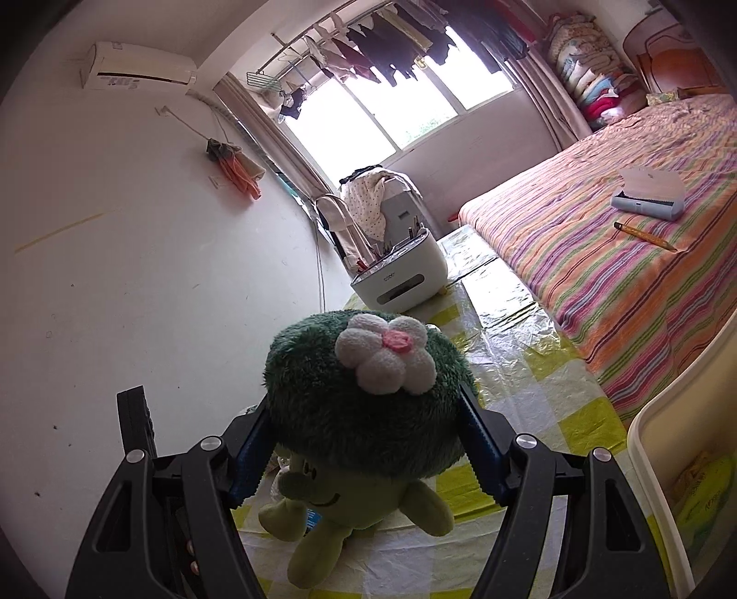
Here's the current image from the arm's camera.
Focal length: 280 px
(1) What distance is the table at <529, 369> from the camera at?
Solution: about 25.0 cm
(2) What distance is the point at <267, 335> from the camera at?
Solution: about 98.8 cm
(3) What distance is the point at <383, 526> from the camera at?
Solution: about 19.4 cm
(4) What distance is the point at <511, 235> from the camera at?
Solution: about 60.4 cm
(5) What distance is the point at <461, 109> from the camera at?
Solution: about 213.1 cm
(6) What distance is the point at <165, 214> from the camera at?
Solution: about 78.0 cm
